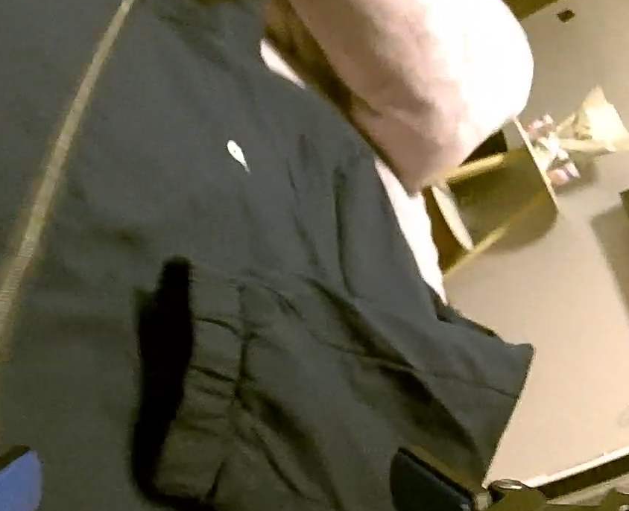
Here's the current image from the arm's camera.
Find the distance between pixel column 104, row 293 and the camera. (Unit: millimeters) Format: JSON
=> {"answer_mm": 221}
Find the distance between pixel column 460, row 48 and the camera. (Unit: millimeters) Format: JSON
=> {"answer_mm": 594}
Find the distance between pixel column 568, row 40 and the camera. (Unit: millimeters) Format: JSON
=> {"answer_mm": 2541}
